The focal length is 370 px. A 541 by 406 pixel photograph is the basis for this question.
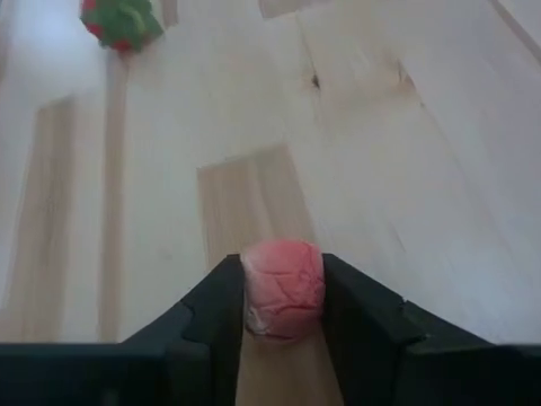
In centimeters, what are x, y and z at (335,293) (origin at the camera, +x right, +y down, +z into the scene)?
(1.5, 2.2, 8.9)

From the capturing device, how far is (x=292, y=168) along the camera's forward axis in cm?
13.8

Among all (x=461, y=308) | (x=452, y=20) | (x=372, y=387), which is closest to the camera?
(x=372, y=387)

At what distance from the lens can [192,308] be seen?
7.0cm

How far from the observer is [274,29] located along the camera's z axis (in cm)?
17.6

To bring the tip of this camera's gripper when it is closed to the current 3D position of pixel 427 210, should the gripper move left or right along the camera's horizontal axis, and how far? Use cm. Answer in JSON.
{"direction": "right", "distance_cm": 4.7}

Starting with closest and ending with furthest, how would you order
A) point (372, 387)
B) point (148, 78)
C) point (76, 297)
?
point (372, 387), point (76, 297), point (148, 78)

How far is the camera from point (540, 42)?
0.457 ft

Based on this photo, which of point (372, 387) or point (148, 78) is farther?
point (148, 78)

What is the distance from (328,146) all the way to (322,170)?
0.43 inches

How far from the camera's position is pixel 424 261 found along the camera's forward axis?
113 millimetres

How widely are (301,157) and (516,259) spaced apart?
7.4 centimetres

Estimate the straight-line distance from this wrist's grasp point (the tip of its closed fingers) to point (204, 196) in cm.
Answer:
4.8

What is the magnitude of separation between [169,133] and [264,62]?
0.054m

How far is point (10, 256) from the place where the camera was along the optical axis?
0.489ft

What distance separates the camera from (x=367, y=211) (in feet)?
0.406

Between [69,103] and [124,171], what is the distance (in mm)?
67

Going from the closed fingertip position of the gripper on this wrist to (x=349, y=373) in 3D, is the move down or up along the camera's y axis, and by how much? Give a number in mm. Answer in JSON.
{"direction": "down", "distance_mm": 18}

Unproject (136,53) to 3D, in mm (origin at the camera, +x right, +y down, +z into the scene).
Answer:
(-72, -81, 193)

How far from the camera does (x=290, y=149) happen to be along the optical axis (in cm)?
14.2

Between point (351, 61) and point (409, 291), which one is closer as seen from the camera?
point (409, 291)

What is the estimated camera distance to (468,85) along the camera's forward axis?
138 millimetres

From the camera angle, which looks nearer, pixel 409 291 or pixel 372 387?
pixel 372 387

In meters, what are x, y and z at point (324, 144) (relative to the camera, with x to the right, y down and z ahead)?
(0.020, -0.022, 0.140)

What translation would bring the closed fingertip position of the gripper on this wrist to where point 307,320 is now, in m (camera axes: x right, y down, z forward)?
(0.006, 0.011, -0.014)

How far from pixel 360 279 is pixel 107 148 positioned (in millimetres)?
132

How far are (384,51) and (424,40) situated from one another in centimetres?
1.6
